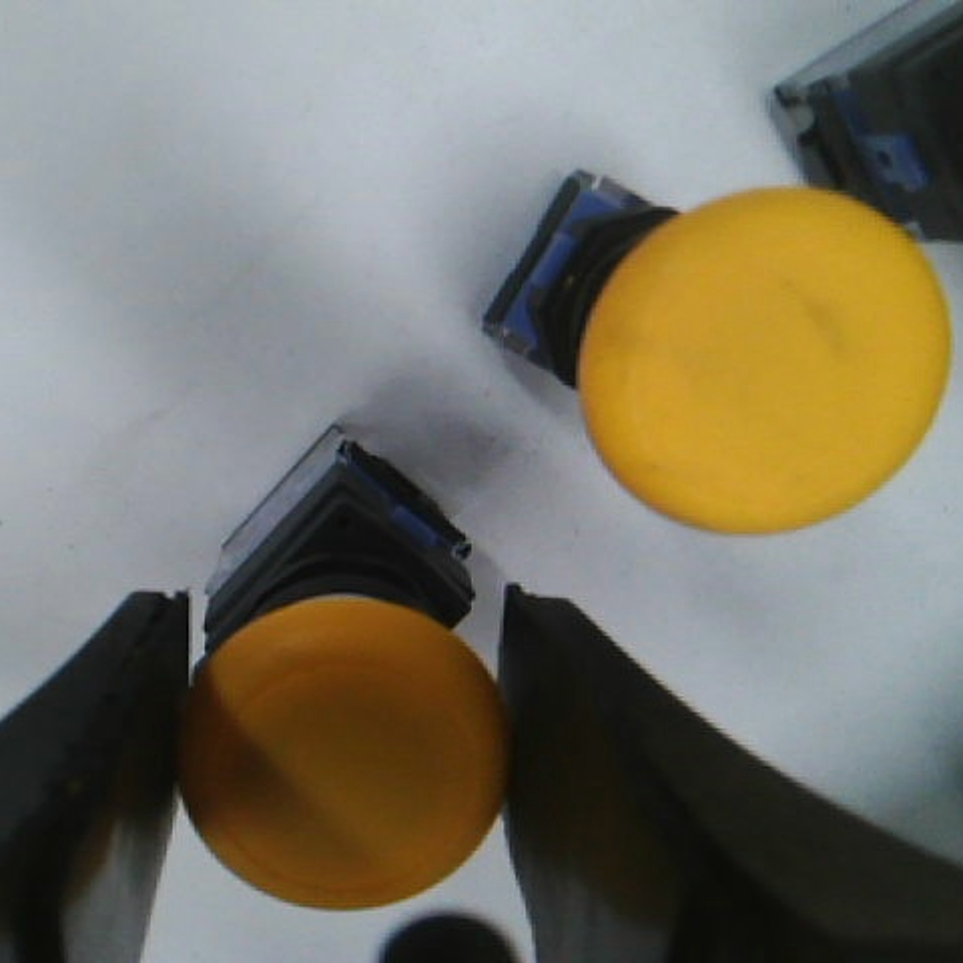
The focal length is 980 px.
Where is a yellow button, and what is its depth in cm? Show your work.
Position in the image: (763, 356)
Edge pixels: (580, 360), (947, 360)
Span in pixels = 947 - 580 = 367 px
Actual span ≈ 3.7 cm
Depth = focal length · actual span / span in pixels = 980 · 3.7 / 367 = 9.9 cm
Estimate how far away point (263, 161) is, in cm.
16.7
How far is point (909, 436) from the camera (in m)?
0.105
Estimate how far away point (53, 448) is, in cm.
17.9
